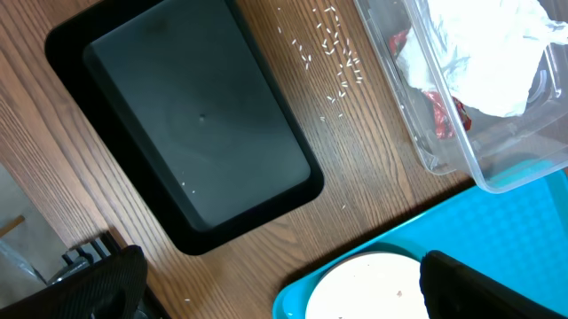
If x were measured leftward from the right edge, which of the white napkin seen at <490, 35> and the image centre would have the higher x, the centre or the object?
the centre

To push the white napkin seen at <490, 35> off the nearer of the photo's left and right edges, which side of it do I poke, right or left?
left

